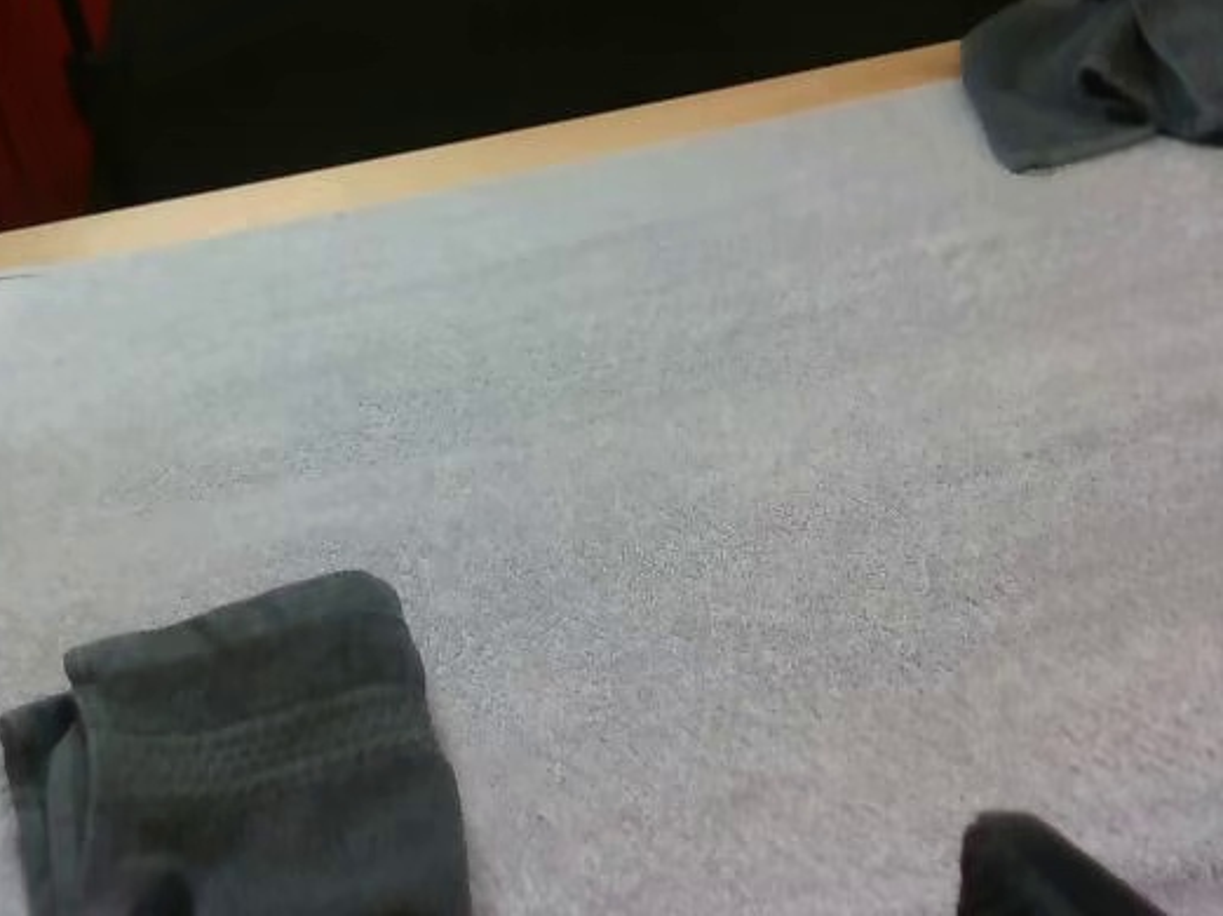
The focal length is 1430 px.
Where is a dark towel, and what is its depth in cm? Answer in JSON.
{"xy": [240, 762], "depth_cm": 48.1}
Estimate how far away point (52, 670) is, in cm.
56.6
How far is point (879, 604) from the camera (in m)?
0.54
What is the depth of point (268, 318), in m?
0.75
